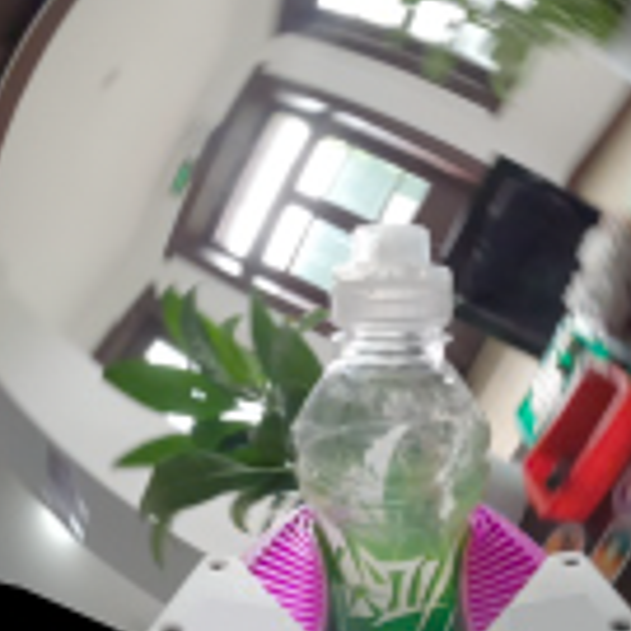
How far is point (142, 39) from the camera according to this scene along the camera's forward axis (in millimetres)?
2198

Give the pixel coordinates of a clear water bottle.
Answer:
[385, 469]

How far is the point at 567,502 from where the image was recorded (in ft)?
0.938

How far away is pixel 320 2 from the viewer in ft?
9.024

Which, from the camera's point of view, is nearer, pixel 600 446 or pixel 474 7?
pixel 600 446

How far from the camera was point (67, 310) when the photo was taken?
3029 mm

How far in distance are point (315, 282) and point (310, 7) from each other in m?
2.575

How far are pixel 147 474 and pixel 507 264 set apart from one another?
1151 mm

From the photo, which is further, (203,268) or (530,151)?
(203,268)

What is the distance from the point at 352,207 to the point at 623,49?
3217 mm

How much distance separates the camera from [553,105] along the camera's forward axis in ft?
8.363

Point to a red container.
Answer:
[595,437]

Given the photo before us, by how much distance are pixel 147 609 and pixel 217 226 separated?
3424 mm

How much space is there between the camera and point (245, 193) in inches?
145.95

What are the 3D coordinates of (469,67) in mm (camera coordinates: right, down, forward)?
(1140, -2027, 2674)

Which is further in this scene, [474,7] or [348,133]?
[348,133]

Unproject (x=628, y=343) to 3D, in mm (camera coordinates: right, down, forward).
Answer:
(322, 26, 333)

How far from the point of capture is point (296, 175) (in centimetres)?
355.9

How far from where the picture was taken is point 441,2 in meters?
0.460
